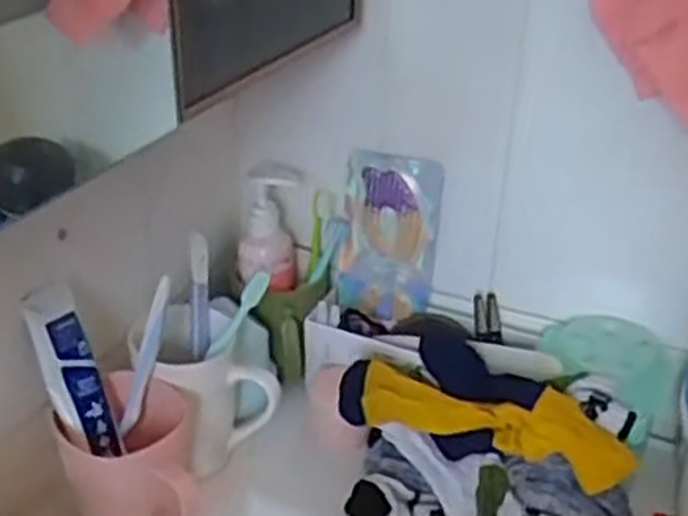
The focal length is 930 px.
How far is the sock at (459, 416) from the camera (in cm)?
66.1
